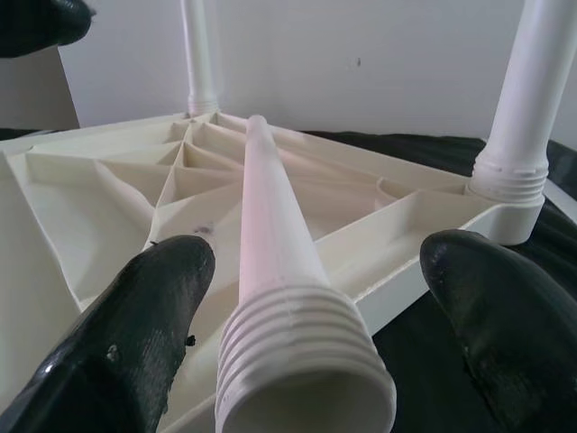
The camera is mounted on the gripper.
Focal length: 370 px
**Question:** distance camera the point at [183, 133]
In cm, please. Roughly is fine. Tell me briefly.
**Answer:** That's 55 cm.

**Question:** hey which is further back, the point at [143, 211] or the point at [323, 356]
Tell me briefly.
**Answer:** That's the point at [143, 211].

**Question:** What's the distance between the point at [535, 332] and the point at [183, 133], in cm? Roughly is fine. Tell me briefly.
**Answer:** Best guess: 54 cm.

